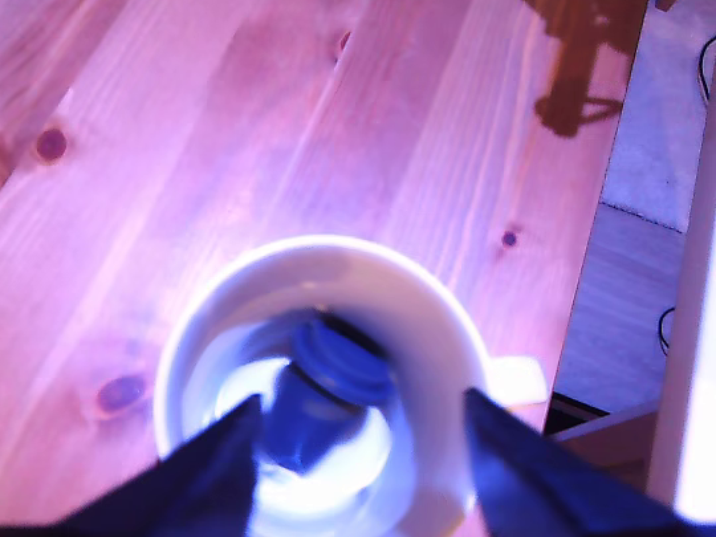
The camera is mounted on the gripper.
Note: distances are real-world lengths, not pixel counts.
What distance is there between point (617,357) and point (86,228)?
106.5 cm
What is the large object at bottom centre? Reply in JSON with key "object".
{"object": "white mug"}
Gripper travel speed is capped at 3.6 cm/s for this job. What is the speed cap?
3.6 cm/s
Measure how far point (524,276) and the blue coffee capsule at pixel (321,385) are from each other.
11.2 cm
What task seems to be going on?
The gripper seems to be either picking a blue capsule-like object out of a white mug or placing it there.
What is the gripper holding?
The gripper doesn't appear to be holding anything; its jaws are open above a white mug.
